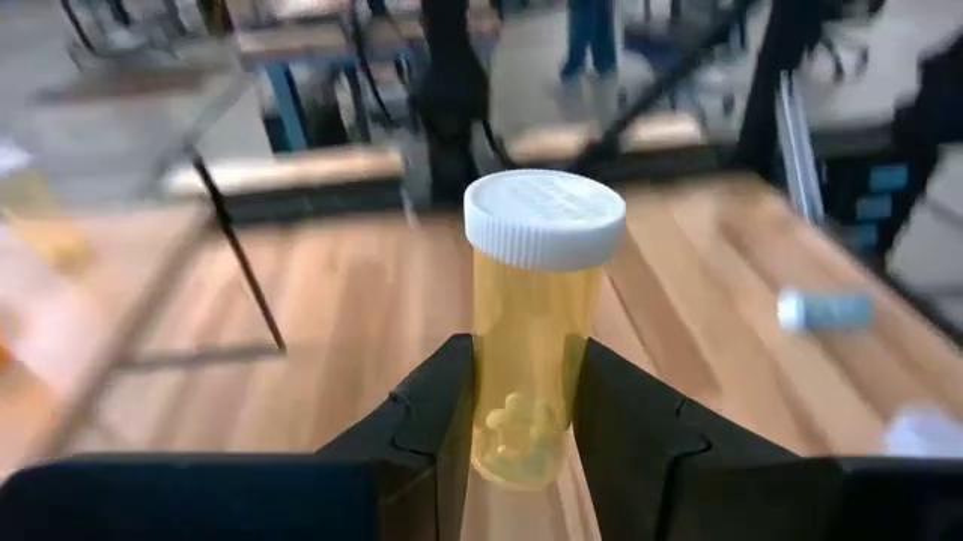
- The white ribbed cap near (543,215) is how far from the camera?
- Estimated at 7.7 cm.
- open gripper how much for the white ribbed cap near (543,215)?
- That'd be about 2.6 cm.
